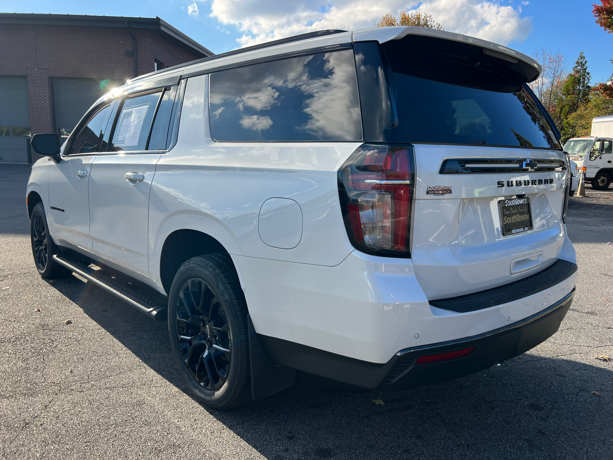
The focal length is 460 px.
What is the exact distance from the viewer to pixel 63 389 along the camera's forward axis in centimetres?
284

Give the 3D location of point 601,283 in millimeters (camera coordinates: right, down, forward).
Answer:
(3452, 625, 5340)

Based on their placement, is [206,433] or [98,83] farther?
[98,83]

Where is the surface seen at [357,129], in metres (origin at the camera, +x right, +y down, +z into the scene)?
(0.22, -0.43, 1.97)

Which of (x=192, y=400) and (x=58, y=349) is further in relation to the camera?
(x=58, y=349)

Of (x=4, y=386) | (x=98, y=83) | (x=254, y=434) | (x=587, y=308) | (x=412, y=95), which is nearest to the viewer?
(x=412, y=95)

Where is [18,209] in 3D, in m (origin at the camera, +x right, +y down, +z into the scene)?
(-6.52, -0.47, 10.34)

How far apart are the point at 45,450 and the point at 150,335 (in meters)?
1.47

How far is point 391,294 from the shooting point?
1809mm

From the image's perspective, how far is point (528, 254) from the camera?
240cm

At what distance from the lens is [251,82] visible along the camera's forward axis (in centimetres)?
254

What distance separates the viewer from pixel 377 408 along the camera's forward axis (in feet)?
8.86

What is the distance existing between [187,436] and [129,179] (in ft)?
5.72

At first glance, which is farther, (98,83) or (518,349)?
(98,83)

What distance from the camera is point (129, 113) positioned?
360cm

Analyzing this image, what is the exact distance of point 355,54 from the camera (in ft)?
6.70

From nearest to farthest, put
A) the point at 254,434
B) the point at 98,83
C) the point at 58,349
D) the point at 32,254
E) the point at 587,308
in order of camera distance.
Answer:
the point at 254,434 → the point at 58,349 → the point at 587,308 → the point at 32,254 → the point at 98,83

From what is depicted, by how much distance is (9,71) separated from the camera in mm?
22281

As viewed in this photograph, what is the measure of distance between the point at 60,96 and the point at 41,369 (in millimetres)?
23045

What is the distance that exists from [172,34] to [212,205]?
909 inches

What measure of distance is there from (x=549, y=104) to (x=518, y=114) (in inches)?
1924

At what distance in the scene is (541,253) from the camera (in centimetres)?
253

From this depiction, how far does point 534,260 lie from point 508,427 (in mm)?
932
